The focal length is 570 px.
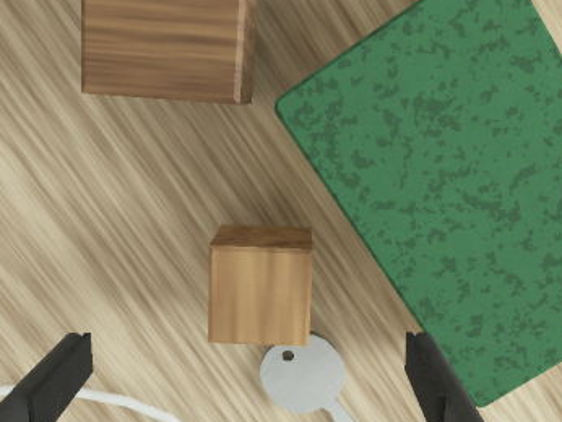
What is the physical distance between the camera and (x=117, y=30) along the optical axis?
134 mm

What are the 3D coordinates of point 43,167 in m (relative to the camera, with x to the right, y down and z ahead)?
(-0.075, -0.014, 0.180)

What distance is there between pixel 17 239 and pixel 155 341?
5.5 centimetres

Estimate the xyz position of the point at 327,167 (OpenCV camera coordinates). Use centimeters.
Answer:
(1.1, -1.1, 13.8)

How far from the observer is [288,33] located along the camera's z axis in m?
0.170

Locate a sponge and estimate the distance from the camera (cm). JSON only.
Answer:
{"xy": [483, 180], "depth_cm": 13.7}

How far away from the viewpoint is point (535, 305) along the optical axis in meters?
0.143

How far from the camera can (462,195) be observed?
13.8 centimetres

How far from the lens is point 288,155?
17.7 cm

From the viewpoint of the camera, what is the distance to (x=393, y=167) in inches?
5.42

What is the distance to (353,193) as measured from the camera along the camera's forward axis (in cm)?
13.9

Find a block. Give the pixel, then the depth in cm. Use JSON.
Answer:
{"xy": [168, 13], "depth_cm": 13.3}

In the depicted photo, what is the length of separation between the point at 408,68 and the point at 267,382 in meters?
0.112

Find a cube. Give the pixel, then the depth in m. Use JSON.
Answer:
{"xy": [260, 284], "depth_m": 0.156}

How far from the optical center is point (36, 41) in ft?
0.566

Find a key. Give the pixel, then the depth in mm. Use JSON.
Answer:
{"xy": [314, 387], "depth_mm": 188}
